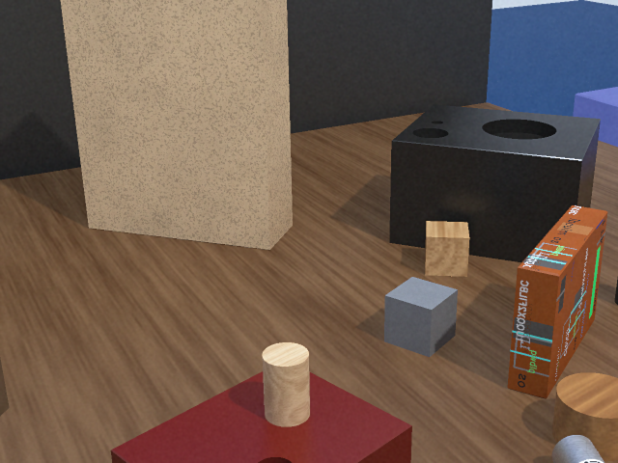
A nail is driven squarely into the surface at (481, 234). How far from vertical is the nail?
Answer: 90°
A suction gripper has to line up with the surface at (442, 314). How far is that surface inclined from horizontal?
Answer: 90°
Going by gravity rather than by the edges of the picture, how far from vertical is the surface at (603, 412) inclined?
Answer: 90°
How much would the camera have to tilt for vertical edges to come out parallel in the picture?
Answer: 23°
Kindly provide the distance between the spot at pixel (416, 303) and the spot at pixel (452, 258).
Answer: 100 mm
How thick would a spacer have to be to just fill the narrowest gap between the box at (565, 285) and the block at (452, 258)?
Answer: 69 mm
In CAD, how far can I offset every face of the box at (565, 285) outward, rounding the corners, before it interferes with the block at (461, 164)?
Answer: 63 mm
